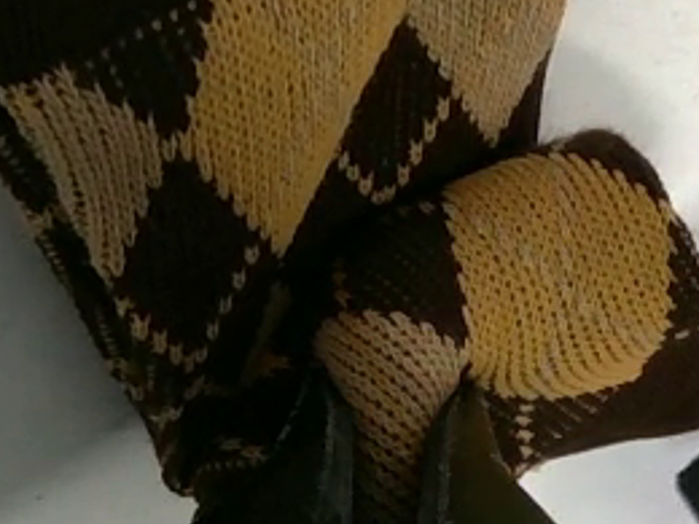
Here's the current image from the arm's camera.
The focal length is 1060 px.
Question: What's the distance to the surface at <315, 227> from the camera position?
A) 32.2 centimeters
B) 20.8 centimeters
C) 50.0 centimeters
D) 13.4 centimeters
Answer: D

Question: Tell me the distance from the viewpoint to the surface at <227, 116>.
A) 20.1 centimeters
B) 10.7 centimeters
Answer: B

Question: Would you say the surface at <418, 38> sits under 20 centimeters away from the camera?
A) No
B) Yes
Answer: B

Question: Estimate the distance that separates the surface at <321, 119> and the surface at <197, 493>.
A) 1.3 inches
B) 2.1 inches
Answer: B

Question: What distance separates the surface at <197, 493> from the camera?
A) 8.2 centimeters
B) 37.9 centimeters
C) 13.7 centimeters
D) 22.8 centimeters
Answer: C

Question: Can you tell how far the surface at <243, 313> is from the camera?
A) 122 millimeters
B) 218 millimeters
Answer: A

